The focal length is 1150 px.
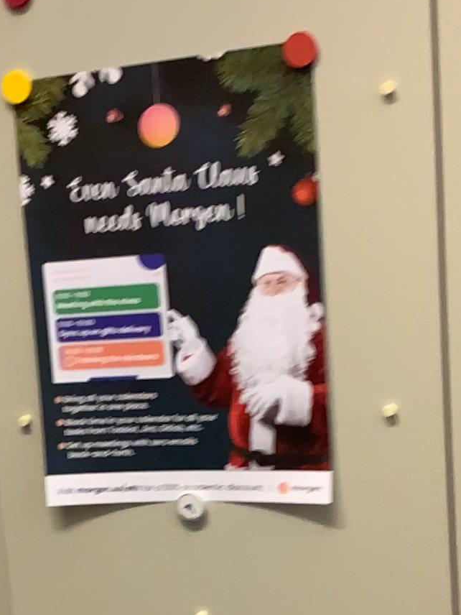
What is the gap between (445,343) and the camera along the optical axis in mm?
1051

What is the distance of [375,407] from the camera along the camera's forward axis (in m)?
1.07

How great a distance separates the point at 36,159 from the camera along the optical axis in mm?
1139

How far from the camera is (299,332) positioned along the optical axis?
42.7 inches

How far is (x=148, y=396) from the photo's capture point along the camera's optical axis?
44.5 inches

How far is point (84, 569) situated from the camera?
1.17m

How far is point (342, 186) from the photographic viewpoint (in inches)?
41.9

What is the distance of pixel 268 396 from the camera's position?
1.10 meters

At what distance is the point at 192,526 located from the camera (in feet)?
3.71

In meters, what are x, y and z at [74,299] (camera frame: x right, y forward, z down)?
(-0.15, 1.14, -0.01)
